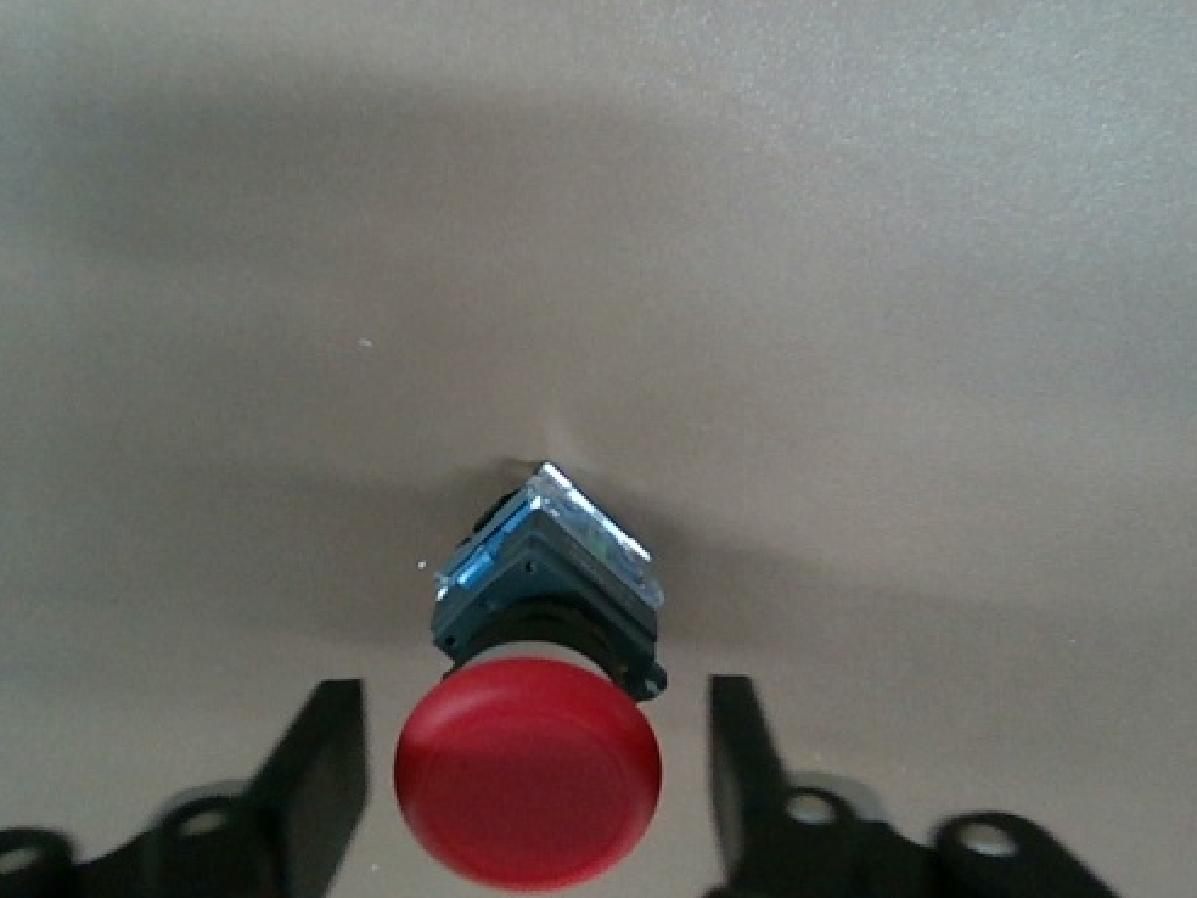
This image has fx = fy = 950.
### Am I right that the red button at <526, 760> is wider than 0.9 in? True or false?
true

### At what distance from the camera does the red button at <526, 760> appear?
0.127 m

